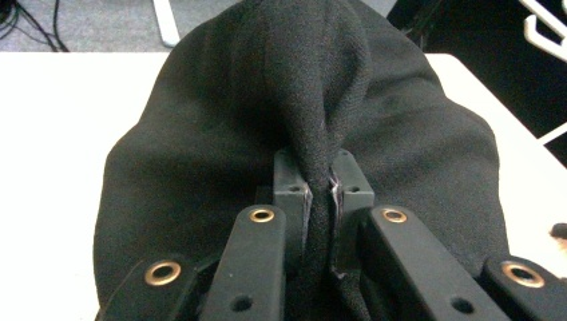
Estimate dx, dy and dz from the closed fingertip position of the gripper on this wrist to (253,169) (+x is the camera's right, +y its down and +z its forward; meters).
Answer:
(-0.023, 0.002, 0.012)

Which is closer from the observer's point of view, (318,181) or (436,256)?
(436,256)

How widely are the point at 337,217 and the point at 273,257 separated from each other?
2.9 cm

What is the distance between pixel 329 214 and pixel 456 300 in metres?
0.040

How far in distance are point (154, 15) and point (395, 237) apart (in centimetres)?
162.6

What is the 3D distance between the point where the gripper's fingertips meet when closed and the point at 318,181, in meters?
0.025

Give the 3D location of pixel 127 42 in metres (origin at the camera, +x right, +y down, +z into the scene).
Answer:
(-0.660, -0.503, 1.221)

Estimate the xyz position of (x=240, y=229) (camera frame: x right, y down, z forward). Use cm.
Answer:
(-1.0, 1.6, 6.9)

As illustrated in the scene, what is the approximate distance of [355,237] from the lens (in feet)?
0.273

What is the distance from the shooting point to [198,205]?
0.400 ft

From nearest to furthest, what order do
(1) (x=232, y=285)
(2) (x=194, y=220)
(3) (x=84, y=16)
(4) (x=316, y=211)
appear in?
(1) (x=232, y=285) < (4) (x=316, y=211) < (2) (x=194, y=220) < (3) (x=84, y=16)

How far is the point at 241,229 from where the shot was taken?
0.069m

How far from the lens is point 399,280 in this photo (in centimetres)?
5.8

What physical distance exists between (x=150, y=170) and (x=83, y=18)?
4.836ft

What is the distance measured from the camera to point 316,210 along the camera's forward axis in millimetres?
85

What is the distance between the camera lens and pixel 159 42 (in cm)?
128.3

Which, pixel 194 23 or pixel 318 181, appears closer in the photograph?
pixel 318 181

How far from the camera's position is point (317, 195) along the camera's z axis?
0.086 m

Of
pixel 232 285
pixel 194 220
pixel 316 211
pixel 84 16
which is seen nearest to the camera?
pixel 232 285

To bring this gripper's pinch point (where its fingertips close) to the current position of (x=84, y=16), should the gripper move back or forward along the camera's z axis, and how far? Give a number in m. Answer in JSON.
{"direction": "forward", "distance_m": 1.114}

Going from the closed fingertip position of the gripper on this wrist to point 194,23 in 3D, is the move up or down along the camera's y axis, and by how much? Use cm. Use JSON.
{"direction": "up", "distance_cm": 68.7}

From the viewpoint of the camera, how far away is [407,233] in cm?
6.7

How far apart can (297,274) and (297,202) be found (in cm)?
2.2

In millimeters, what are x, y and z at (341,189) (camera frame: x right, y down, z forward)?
(16, 8, 82)

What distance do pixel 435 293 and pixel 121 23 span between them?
1564 millimetres

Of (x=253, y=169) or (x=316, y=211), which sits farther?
(x=253, y=169)

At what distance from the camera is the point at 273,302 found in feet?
0.163
